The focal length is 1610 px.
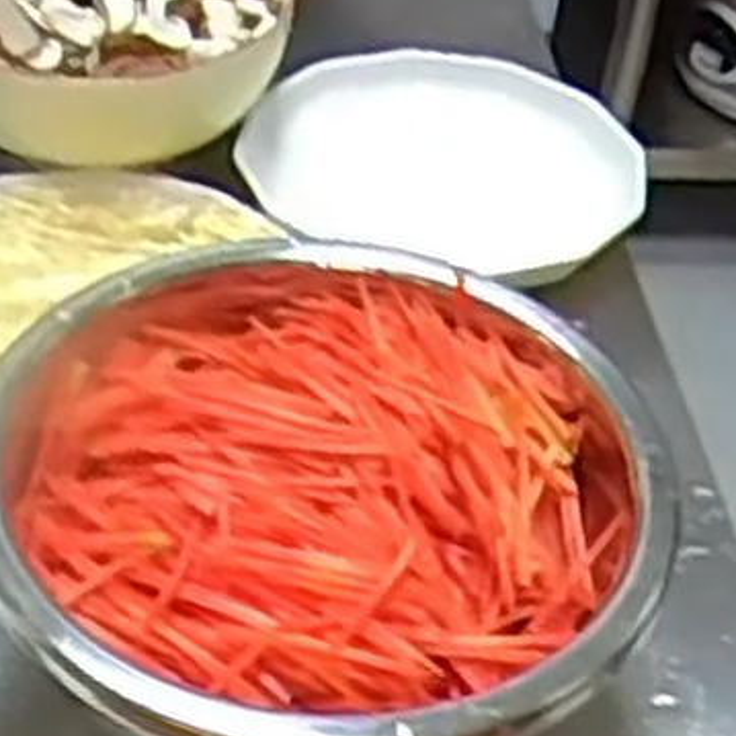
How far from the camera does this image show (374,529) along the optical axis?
520 mm

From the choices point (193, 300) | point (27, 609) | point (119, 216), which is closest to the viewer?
point (27, 609)

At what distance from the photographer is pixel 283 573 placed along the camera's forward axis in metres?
0.491

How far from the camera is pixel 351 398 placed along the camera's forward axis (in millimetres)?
561

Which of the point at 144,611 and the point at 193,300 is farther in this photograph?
the point at 193,300

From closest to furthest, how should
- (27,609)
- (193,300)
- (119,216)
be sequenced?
(27,609), (193,300), (119,216)

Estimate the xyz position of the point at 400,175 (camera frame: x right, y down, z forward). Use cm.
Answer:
(1.8, -10.7, 89.7)

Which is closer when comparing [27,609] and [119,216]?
[27,609]

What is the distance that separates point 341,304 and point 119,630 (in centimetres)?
17.4

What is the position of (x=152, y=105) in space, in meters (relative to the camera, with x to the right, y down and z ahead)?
(-0.102, -0.124, 0.755)

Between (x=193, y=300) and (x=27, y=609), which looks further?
(x=193, y=300)

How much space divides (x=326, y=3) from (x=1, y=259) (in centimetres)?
50.4

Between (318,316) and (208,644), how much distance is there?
169 mm

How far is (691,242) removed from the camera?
215.2 cm

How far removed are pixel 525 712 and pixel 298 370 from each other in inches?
6.30

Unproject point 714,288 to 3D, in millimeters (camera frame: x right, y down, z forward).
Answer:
(445, -104, 2123)

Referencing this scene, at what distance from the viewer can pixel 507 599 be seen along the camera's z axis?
53.1 cm

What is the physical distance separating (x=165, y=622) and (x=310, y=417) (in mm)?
94

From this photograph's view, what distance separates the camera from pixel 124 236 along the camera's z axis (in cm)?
76.0

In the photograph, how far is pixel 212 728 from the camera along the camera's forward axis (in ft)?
1.498

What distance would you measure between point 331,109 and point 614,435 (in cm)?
35.9

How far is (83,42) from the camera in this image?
2.473ft

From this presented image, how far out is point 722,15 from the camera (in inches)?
78.84
